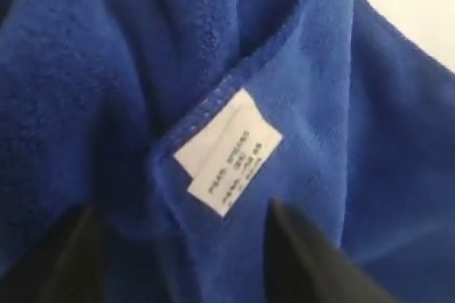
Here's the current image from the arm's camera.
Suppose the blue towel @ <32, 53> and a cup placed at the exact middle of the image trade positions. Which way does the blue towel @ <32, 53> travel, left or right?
right

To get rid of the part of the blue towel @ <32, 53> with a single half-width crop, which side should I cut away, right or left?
left

